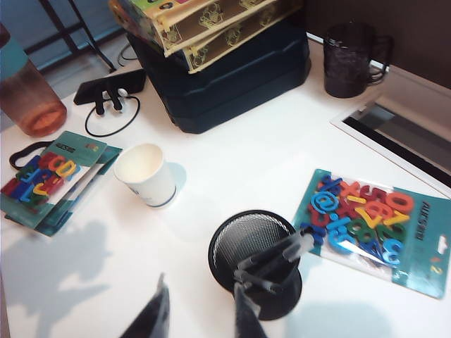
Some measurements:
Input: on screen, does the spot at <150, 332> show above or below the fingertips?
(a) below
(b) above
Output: a
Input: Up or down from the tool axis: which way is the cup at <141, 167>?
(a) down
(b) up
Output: a
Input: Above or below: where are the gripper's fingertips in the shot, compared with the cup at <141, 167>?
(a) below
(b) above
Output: a
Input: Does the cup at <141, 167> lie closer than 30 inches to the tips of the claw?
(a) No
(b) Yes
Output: b
